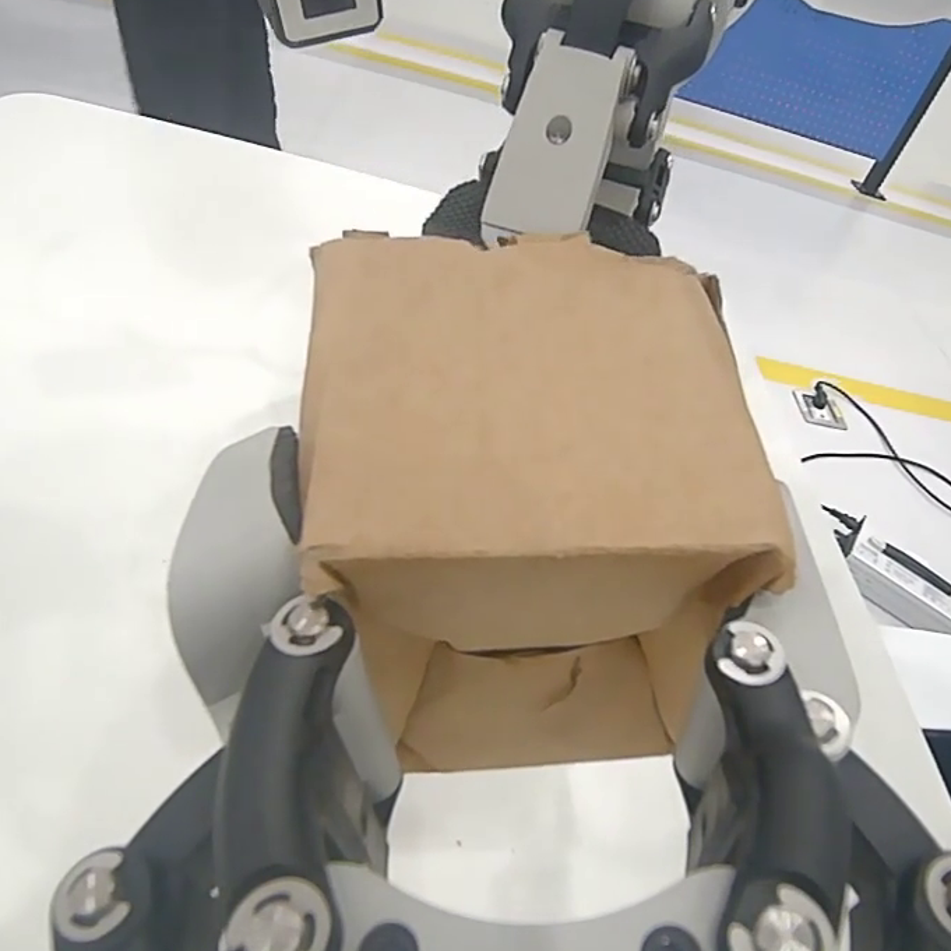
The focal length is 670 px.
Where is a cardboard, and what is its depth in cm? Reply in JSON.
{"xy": [541, 499], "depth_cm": 9.8}
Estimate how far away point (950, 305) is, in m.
2.380
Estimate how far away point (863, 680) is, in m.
0.335
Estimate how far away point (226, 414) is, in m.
0.328
